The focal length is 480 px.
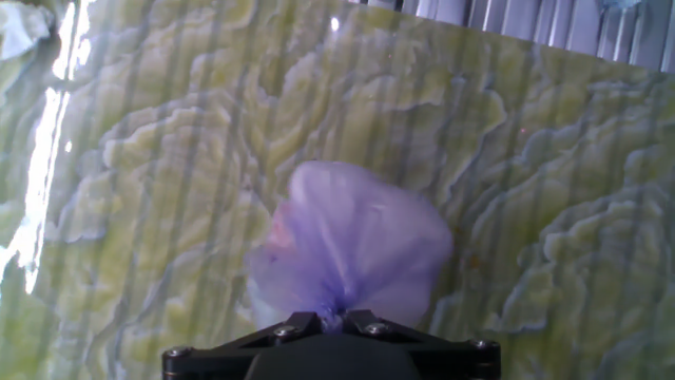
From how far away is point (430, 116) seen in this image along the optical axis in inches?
21.79

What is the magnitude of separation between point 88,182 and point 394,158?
0.347 metres

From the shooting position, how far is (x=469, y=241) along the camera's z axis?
0.554 meters

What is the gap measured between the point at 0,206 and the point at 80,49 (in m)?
0.196

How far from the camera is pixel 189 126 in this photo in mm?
542

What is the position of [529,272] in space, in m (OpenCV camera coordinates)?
(0.220, 0.101, 0.556)

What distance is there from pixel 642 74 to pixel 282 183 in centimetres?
44.3

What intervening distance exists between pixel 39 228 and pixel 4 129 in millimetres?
117

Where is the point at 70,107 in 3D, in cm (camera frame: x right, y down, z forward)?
(-30.2, -8.8, 53.5)

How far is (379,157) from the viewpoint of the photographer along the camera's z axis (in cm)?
55.1

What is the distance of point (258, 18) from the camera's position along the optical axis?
54.6cm

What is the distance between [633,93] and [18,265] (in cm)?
73.1

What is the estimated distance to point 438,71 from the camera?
21.82 inches

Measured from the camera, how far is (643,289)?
1.840 feet

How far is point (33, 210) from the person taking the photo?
533 millimetres

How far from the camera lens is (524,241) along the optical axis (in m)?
0.556

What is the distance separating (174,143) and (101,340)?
0.772 ft

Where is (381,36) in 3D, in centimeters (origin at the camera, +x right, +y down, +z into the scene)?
(4.7, -17.3, 55.2)
